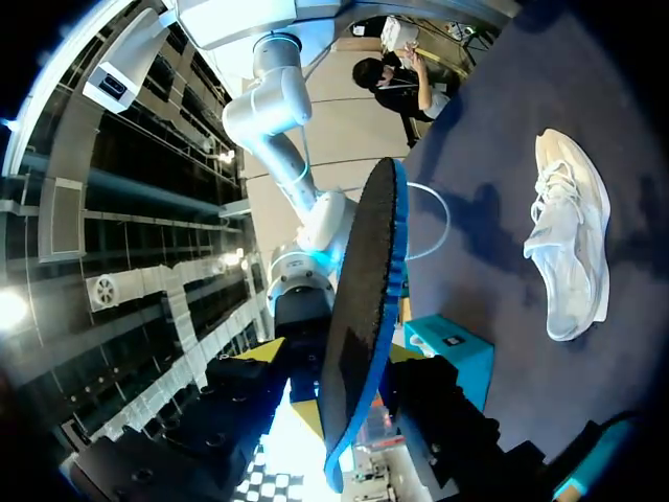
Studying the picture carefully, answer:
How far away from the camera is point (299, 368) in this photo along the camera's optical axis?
19.5 centimetres

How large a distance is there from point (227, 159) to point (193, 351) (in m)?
6.111

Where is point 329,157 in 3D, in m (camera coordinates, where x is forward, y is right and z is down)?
(2.126, -0.027, -1.019)

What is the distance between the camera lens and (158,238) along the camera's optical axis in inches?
156.37

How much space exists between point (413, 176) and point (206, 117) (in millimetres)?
7436

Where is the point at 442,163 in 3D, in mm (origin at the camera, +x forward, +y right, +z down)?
(564, 331, -278)

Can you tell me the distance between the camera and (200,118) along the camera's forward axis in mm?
4967

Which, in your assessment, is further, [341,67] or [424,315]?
[341,67]

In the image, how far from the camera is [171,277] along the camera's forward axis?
4.013 m

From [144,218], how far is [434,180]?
5410 mm

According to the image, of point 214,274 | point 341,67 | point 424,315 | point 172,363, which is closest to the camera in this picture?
point 424,315

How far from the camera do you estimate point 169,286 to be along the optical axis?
3910 millimetres

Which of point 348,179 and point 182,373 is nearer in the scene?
point 348,179

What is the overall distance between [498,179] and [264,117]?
0.492 m

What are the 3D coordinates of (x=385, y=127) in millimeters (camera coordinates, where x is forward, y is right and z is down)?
(2095, 582, -1424)

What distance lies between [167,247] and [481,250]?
18.943ft

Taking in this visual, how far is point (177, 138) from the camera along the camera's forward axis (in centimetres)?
417.1

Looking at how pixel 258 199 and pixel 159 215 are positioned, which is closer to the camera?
pixel 258 199

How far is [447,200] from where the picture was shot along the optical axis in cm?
58.4

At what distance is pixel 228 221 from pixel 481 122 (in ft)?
24.642

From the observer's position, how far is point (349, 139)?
6.898ft

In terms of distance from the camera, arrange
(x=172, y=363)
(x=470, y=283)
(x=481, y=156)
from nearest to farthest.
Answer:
(x=481, y=156)
(x=470, y=283)
(x=172, y=363)

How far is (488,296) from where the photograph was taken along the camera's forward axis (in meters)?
0.442
